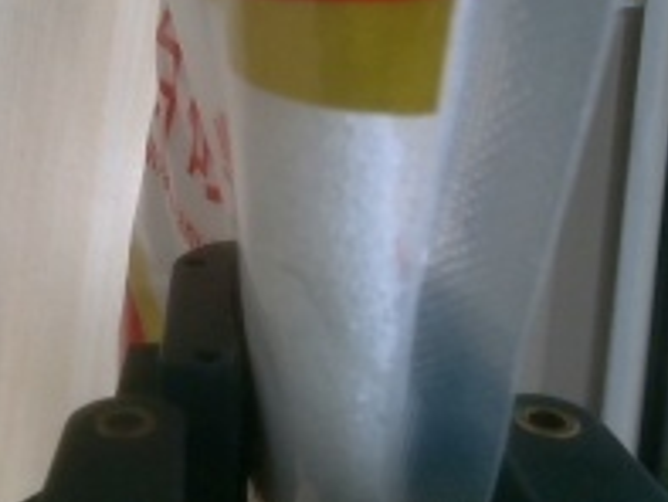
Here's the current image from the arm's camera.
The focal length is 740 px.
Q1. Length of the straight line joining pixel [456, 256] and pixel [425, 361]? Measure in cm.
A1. About 1.0 cm.

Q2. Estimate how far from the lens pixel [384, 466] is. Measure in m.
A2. About 0.068 m.

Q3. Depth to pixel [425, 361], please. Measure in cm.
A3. About 6.6 cm.

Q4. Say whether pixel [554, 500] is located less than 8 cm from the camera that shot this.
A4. Yep.

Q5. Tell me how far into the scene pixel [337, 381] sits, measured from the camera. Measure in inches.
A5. About 2.6 in.

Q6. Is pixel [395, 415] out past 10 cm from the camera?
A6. Nope.

